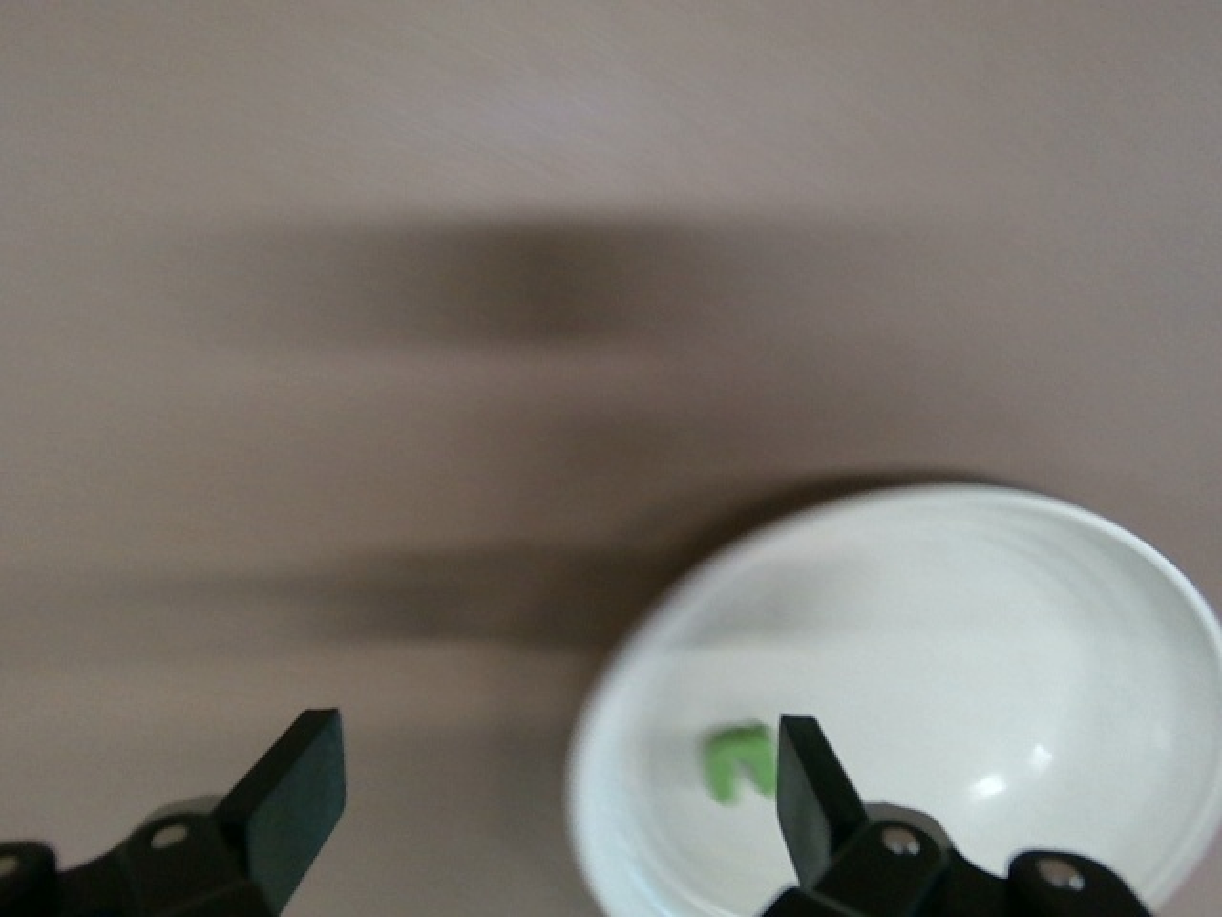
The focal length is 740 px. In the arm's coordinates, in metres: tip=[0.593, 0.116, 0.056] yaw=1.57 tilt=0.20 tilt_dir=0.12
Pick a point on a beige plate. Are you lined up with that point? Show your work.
Beige plate: at (1070, 629)
Spot straight below the gripper: (572, 599)
Offset right in the image ≈ 0.151 m
Offset up in the image ≈ -0.012 m
Image right, in the arm's axes = (cos(yaw), sin(yaw)) = (cos(1.57), sin(1.57)) = (0.001, 1.000)
Image up, in the arm's axes = (-sin(yaw), cos(yaw)) = (-1.000, 0.001)
Move = offset right * image right + offset up * image up = 0.151 * (0.001, 1.000) + (-0.012) * (-1.000, 0.001) = (0.012, 0.151) m
Goal = tip + move = (0.593, 0.116) + (0.012, 0.151) = (0.605, 0.267) m
Length of the move = sqrt(0.012^2 + 0.151^2) = 0.151 m
Lined up (within 0.02 m)? 0.151 >= 0.02, so no
